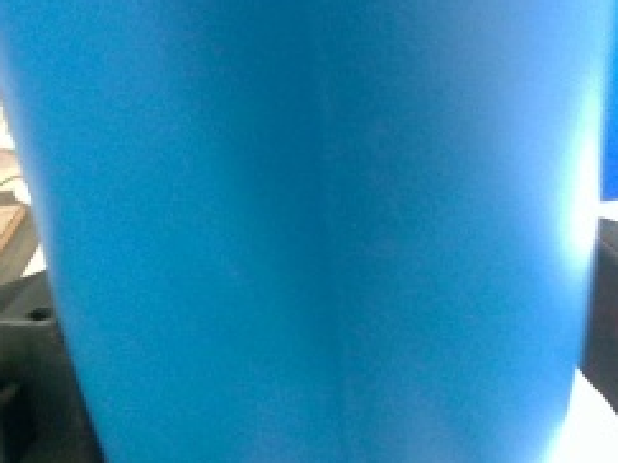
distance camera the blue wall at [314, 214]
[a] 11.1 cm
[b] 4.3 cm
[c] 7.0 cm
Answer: b
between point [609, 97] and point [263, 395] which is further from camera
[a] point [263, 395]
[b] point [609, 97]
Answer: b
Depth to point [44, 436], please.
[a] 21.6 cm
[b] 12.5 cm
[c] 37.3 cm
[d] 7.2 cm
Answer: d
